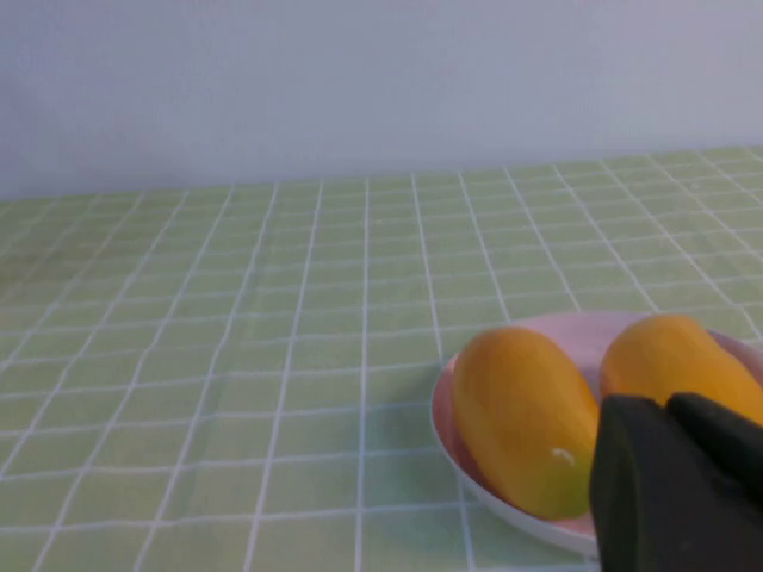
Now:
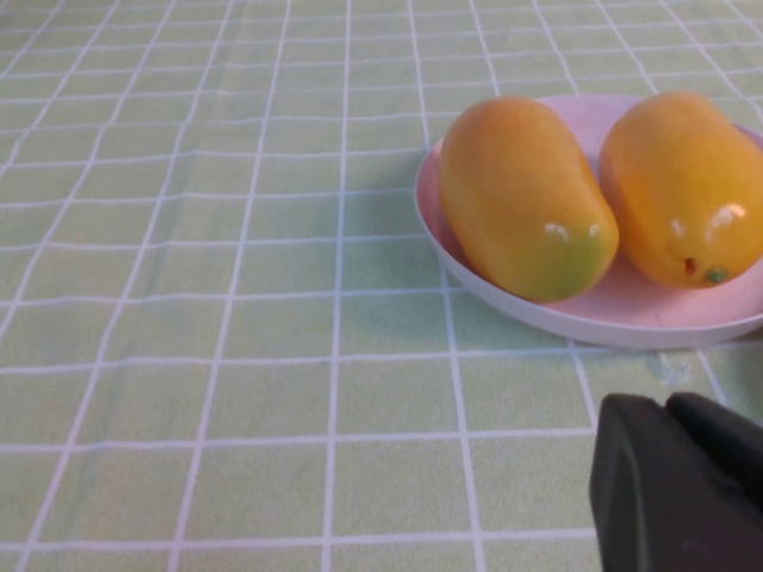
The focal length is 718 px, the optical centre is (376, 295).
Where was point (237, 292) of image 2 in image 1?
[264, 511]
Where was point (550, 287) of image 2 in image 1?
[561, 505]
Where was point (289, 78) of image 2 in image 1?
[313, 298]
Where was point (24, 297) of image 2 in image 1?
[64, 522]
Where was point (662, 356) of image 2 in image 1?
out of view
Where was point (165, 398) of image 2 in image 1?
out of view
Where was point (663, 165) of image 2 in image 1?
[655, 384]
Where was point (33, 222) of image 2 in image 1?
[77, 446]
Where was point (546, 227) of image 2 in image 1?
[553, 451]
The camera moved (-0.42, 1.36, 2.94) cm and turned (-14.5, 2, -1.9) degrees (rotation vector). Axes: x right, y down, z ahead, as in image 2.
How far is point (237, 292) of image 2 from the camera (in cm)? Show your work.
In image 1: (264, 511)
Lens distortion: small
With the camera's turn undone = (264, 511) rotated by (14.5, -2, 1.9) degrees = (239, 320)
Shift in y = 320 - 292 = 28 px
Pixels from centre = 320 - 295 = 25 px
Depth = (focal length × move down - pixels from centre × move ahead) / shift = (718 × 1.36 - 25 × 2.94) / 28 = (976.48 - 73.5) / 28 = 902.98 / 28 = 32.2 cm
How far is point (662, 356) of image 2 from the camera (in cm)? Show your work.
In image 1: out of view, so can't triangulate
Estimated depth ≈ 28.3 cm
